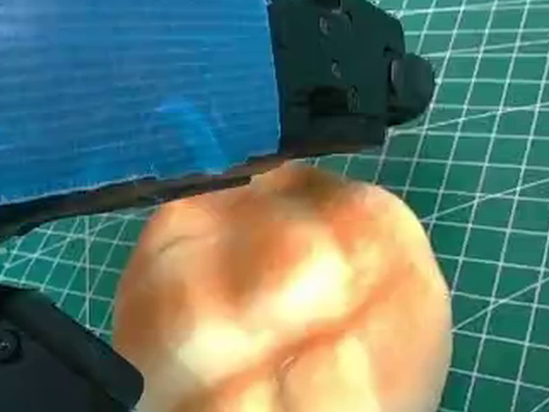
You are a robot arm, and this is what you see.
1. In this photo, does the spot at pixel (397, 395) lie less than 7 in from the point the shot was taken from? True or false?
True
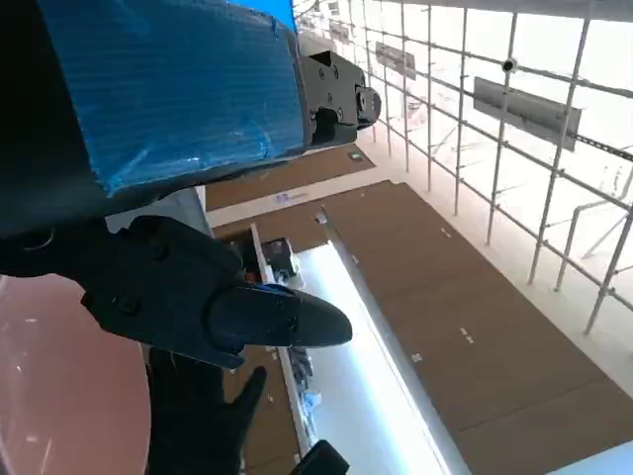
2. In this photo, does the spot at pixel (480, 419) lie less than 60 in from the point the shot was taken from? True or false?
False
